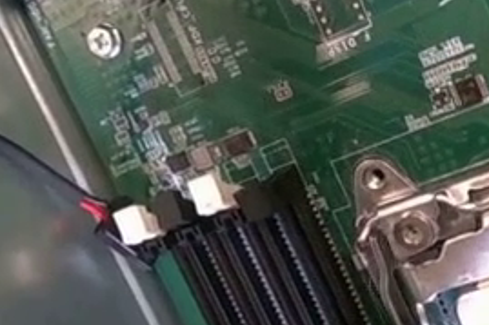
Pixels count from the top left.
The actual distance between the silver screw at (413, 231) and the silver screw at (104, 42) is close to 84 millimeters.
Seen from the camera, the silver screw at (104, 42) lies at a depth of 167 millimeters.
